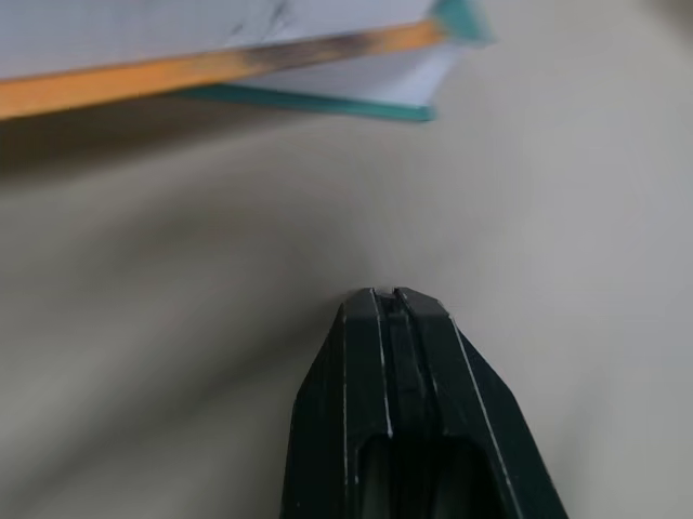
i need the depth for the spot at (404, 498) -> 2.3in
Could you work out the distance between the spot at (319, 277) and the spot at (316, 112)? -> 2.0in
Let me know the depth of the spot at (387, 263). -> 4.2in
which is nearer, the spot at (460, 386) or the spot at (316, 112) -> The spot at (460, 386)
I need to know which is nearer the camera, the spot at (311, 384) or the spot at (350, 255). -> The spot at (311, 384)
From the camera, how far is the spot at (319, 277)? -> 3.9in
